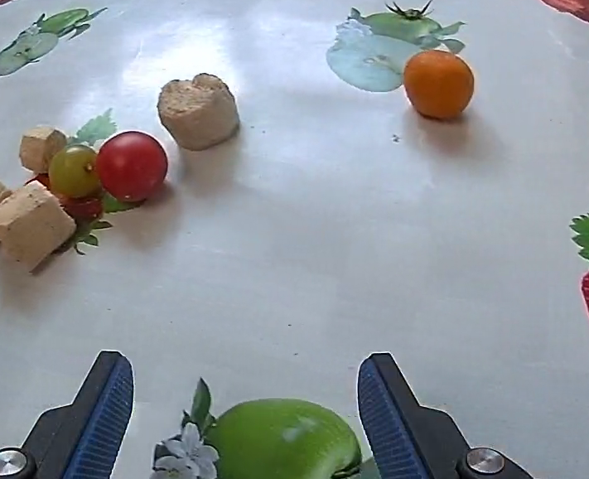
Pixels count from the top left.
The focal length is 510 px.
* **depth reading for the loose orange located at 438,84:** 8.8 inches
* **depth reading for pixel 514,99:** 9.7 inches
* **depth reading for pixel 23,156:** 9.1 inches
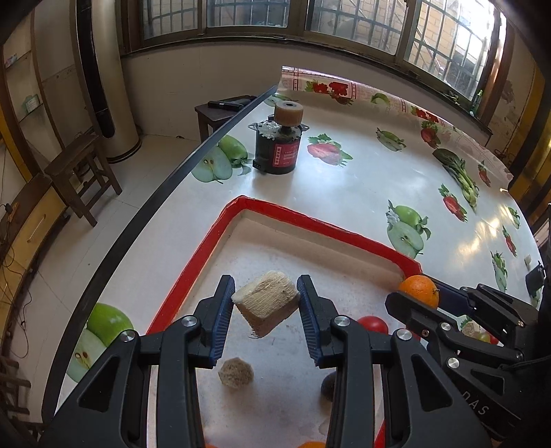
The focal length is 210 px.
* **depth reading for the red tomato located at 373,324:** 5.3 inches
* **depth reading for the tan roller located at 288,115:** 8.4 inches
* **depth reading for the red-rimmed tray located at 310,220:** 7.6 inches
